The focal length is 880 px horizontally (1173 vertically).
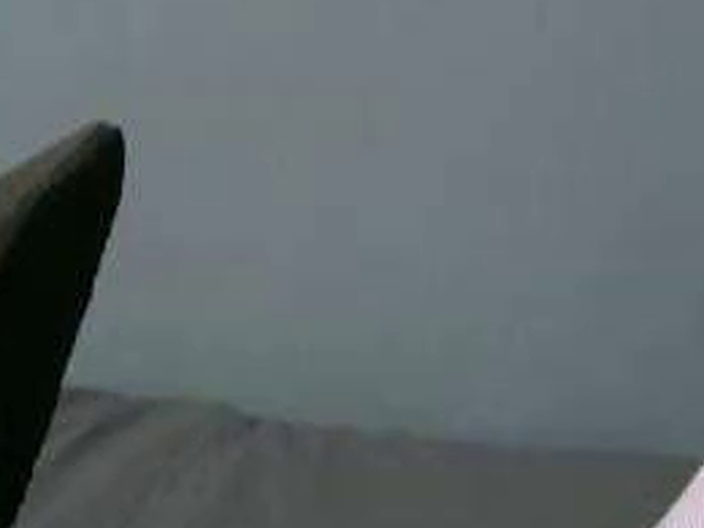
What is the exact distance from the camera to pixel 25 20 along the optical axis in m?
0.746

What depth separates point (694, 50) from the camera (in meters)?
0.618

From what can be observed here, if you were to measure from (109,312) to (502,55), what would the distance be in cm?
39.0

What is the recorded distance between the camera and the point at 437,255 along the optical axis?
0.712m

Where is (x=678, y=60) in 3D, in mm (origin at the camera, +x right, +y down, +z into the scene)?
(238, -111, 623)

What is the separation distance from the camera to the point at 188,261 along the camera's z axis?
76.8 cm

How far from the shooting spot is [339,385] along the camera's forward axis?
76.5cm

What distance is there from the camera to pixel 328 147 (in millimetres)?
709

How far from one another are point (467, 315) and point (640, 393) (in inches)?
5.78

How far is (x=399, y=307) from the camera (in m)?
0.733

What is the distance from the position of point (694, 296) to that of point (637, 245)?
0.054 metres

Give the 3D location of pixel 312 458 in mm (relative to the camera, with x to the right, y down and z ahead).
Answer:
(-29, 109, 677)

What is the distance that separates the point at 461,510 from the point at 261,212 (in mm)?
252

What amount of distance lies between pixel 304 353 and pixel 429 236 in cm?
13.8

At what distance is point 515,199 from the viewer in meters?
0.683

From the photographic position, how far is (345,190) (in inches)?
28.13

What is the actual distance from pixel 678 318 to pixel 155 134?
0.441 m

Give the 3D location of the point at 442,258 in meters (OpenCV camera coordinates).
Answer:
(0.074, -0.004, 0.711)
